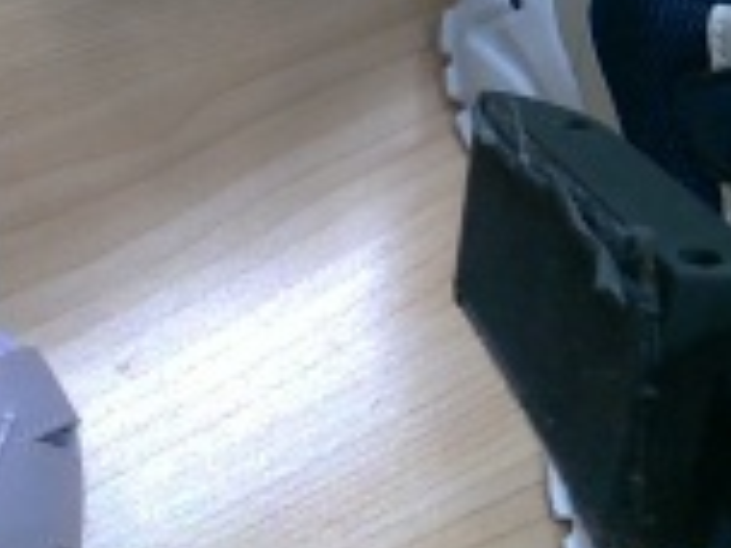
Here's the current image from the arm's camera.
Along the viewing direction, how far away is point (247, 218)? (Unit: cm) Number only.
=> 24.4
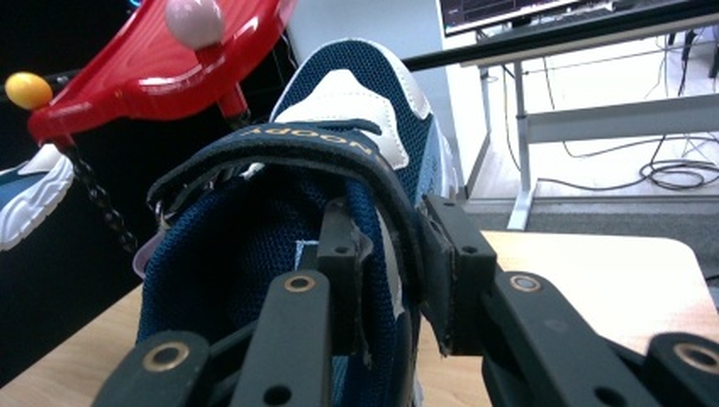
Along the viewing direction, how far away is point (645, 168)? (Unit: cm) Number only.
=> 168.8
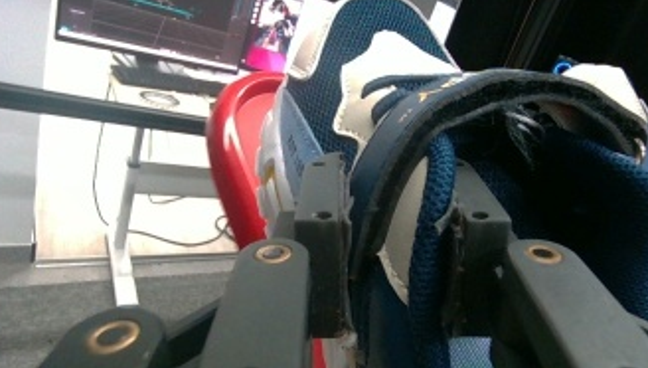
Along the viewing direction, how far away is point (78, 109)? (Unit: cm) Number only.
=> 88.7
